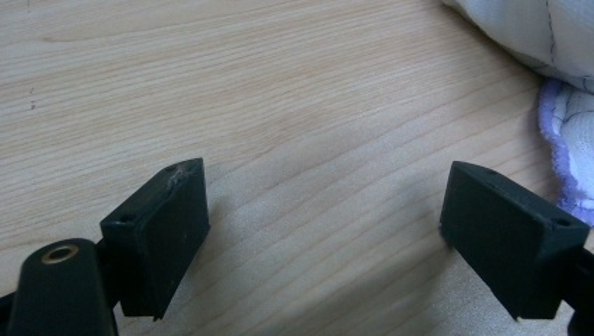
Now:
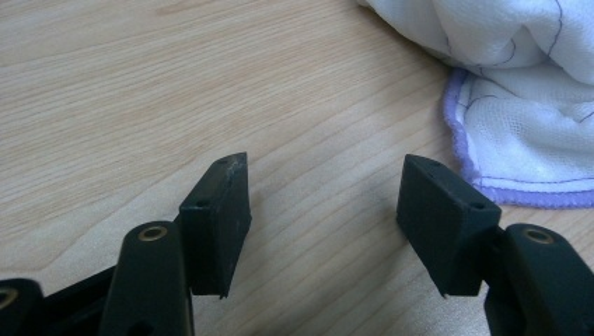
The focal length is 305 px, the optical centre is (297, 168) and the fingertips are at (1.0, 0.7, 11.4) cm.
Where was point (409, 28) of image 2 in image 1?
[505, 32]
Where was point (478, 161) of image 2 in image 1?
[582, 181]
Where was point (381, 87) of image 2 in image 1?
[468, 92]
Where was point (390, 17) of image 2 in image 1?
[481, 19]
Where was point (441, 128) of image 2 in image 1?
[534, 140]
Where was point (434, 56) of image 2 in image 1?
[526, 64]
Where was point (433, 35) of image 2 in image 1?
[536, 41]
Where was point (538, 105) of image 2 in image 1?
out of view
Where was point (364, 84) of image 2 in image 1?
[449, 87]
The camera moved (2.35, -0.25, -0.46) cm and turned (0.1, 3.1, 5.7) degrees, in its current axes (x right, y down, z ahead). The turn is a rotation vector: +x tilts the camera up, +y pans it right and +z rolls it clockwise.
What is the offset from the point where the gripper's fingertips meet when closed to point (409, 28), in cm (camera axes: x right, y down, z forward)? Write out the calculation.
In image 1: (505, 32)
Lens distortion: small
Corrected for the turn = (505, 32) rotated by (-0.1, -3.1, -5.7) degrees = (468, 19)
Disparity in x = 468 - 409 = 59 px
Pixels from centre = 468 - 297 = 171 px
Depth = (focal length * move right - pixels from centre * move ahead) / disparity = (305 * 2.35 - 171 * (-0.46)) / 59 = (716.75 - (-78.66)) / 59 = 795.41 / 59 = 13.5 cm
Right of the camera = (x - centre x) * depth / focal length = (409 - 297) * 13.5 / 305 = 5.0 cm
Down from the camera = (y - centre y) * depth / focal length = (28 - 168) * 13.5 / 305 = -6.2 cm
From the fingertips = (right, down, depth) - fingertips = (5.0, -6.2, 13.5) - (1.0, 0.7, 11.4) = (4.0, -6.9, 2.1) cm
If I closed now, would that point be between the fingertips? no
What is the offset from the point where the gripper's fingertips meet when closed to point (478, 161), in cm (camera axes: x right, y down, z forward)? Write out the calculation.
In image 1: (582, 181)
Lens distortion: small
Corrected for the turn = (582, 181) rotated by (-0.1, -3.1, -5.7) degrees = (552, 155)
Disparity in x = 552 - 478 = 74 px
Pixels from centre = 552 - 297 = 255 px
Depth = (focal length * move right - pixels from centre * move ahead) / disparity = (305 * 2.35 - 255 * (-0.46)) / 74 = (716.75 - (-117.3)) / 74 = 834.05 / 74 = 11.3 cm
Right of the camera = (x - centre x) * depth / focal length = (478 - 297) * 11.3 / 305 = 6.7 cm
Down from the camera = (y - centre y) * depth / focal length = (161 - 168) * 11.3 / 305 = -0.3 cm
From the fingertips = (right, down, depth) - fingertips = (6.7, -0.3, 11.3) - (1.0, 0.7, 11.4) = (5.7, -1.0, -0.1) cm
If I closed now, would that point be between the fingertips? no
